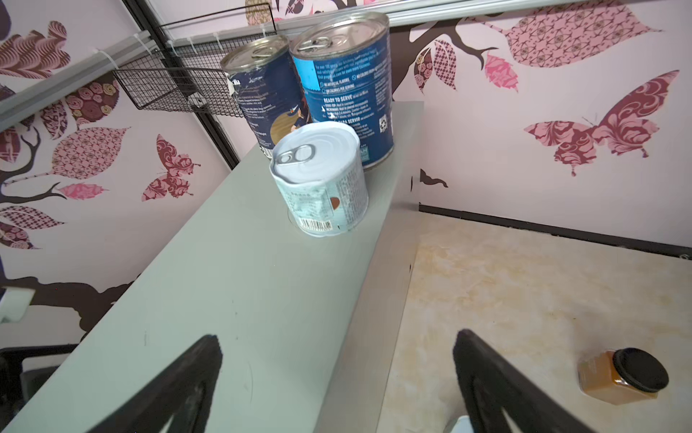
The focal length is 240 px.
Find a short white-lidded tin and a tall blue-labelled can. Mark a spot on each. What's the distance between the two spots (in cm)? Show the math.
Short white-lidded tin: pixel (315, 167), depth ≈ 18.1 cm
Tall blue-labelled can: pixel (342, 57), depth ≈ 18.0 cm
Offset in the image plane ≈ 7.9 cm
Depth offset = 18.1 - 18.0 = 0.1 cm
Total distance = √(offset in the image plane² + depth offset²) = √(7.9² + 0.1²) = 7.9 cm
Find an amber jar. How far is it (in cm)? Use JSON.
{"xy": [623, 376], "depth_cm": 30.4}
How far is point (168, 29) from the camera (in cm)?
59.7
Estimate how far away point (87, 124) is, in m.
0.536
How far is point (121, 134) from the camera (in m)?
0.593
